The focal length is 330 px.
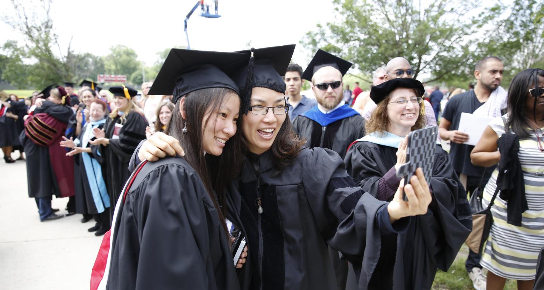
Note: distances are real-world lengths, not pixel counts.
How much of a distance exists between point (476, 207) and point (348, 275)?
1711mm

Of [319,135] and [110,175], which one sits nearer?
[319,135]

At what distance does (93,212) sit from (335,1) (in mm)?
13797

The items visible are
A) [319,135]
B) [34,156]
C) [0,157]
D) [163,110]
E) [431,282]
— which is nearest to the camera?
[431,282]

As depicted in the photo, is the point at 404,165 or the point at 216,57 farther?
the point at 216,57

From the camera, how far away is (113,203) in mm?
5090

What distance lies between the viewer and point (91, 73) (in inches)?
1767

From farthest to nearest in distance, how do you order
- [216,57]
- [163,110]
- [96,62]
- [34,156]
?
[96,62], [34,156], [163,110], [216,57]

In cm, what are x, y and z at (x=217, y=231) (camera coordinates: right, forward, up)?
(-24, 145, -38)

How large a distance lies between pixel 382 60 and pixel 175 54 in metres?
14.3

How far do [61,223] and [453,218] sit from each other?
6101mm

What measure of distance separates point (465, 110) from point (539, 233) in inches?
76.4

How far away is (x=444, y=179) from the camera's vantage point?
7.11 ft

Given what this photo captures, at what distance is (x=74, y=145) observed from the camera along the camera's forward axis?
5289 mm

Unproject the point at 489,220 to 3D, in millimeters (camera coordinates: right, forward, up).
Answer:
(1921, 2896, -668)

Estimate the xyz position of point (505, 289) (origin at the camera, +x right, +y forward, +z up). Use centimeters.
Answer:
(241, 339, -149)

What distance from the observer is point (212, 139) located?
1.58 meters

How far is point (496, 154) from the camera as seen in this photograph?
3.01 m

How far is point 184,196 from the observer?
1291 millimetres

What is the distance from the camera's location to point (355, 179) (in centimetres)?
240

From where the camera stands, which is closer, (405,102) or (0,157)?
(405,102)

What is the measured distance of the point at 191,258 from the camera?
4.03ft

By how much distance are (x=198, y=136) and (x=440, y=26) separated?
1454 cm
